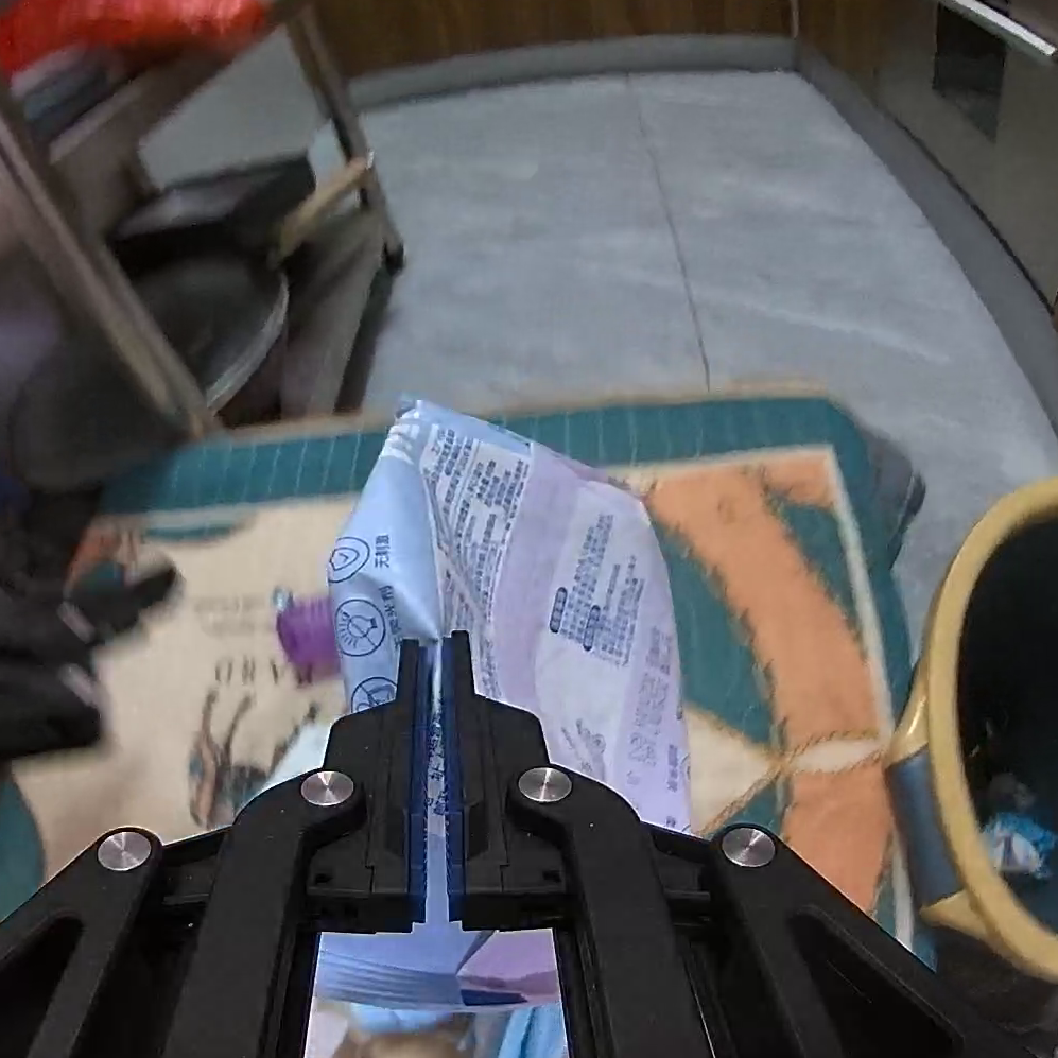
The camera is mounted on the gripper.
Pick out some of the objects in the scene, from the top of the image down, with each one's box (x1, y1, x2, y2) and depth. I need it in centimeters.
- purple plastic object: [273, 592, 340, 681]; 30.9 cm
- blue face mask: [349, 1004, 453, 1035]; 18.1 cm

